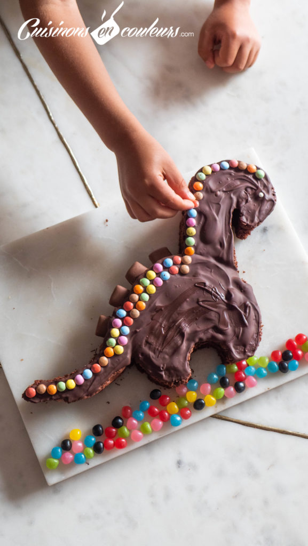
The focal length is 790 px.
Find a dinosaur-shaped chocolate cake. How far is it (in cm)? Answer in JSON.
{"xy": [182, 292], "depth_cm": 86.6}
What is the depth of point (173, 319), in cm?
86.1
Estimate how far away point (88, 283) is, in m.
0.917
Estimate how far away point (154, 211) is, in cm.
85.4
